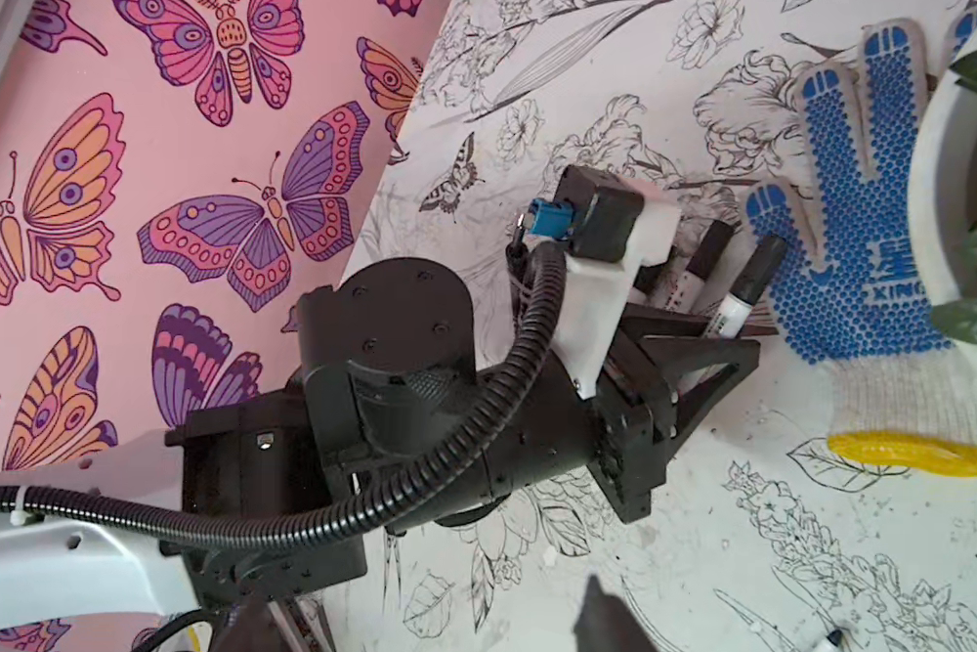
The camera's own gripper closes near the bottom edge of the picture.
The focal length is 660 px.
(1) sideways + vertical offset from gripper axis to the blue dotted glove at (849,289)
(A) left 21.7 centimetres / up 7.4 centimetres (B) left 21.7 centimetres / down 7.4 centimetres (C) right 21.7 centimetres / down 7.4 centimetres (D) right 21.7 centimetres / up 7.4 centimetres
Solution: C
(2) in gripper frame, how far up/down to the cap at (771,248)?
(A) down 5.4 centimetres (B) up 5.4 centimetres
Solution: A
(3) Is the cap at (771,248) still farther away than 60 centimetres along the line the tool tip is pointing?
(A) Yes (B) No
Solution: B
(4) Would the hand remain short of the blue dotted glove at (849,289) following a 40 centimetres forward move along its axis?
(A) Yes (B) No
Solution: B
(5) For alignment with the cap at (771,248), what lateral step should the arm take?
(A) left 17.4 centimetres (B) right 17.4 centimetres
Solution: B
